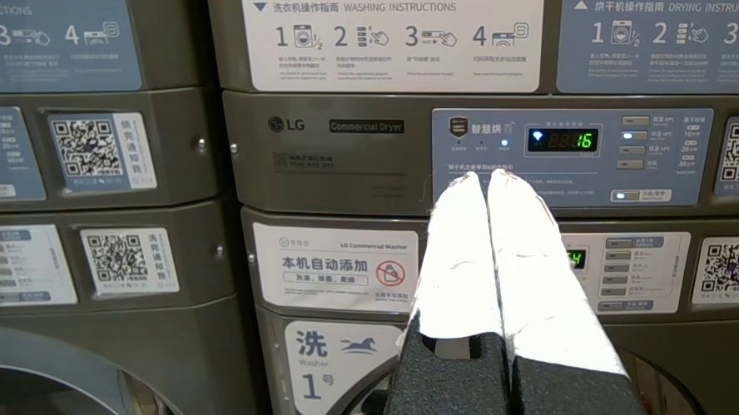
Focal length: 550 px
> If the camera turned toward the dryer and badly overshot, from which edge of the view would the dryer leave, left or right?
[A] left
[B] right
[A]
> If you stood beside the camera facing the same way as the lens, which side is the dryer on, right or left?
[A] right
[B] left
[A]
